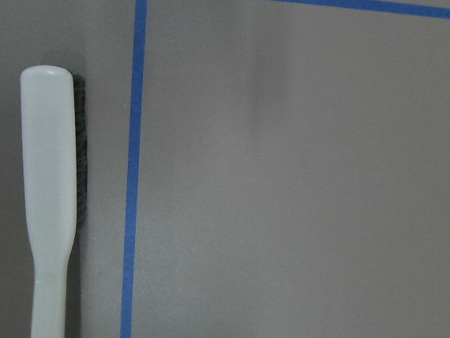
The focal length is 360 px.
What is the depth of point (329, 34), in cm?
33.6
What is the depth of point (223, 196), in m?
0.342
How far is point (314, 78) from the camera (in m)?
0.339
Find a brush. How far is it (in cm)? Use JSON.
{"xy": [52, 94], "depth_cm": 27.9}
